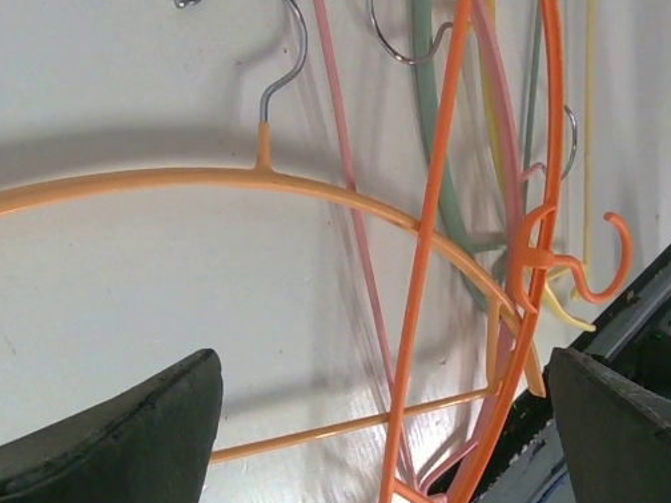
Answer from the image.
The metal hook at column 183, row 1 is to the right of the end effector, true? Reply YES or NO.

NO

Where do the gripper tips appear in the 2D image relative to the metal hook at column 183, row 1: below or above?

below

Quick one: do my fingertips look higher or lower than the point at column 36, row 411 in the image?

higher

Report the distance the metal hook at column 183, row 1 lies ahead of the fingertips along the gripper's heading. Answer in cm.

about 13.5 cm

